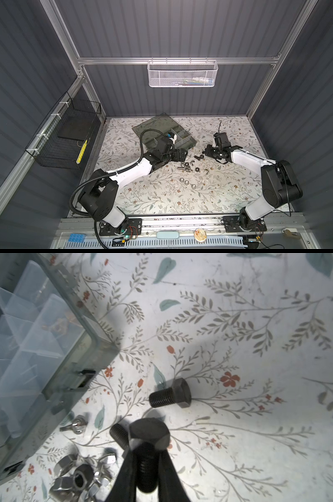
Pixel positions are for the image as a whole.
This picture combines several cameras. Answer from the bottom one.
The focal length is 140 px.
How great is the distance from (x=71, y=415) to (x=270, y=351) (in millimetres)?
247

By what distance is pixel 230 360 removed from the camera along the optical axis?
0.14 metres

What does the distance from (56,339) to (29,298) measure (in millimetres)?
62

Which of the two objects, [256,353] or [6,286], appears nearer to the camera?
[256,353]

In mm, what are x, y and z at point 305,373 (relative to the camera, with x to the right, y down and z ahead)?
(110, -3, 127)

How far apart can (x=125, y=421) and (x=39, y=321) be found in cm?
13.9

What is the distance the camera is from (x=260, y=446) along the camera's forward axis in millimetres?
133

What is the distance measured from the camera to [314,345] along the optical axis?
0.13 meters

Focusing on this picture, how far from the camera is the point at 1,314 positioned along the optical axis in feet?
0.60

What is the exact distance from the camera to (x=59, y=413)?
0.17m

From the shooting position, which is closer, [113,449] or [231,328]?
[231,328]

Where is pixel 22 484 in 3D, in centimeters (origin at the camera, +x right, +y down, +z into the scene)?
(-25.1, 17.5, 21.6)

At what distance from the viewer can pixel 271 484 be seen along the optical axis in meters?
0.13

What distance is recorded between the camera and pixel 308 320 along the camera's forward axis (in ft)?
0.42

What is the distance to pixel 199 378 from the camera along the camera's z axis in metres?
0.15

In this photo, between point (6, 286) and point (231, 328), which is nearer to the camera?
point (231, 328)

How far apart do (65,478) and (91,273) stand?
26.4cm
